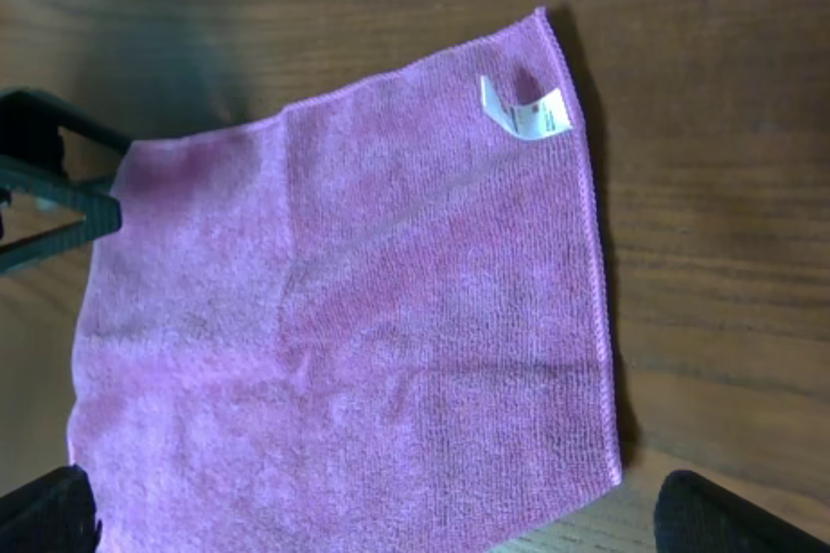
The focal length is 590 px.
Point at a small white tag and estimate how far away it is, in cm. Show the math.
Pixel: (530, 122)
Edges: (481, 104), (568, 118)
Span in the image = sqrt((568 - 481)^2 + (118 - 104)^2) = 88 px
Physical span ≈ 3.5 cm
Depth = focal length * physical span / span in the image = 590 * 3.5 / 88 = 23.5 cm
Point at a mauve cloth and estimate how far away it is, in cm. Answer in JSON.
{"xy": [344, 415], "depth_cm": 25.4}
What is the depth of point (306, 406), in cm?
26.5
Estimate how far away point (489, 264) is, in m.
0.23
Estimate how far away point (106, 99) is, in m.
0.37
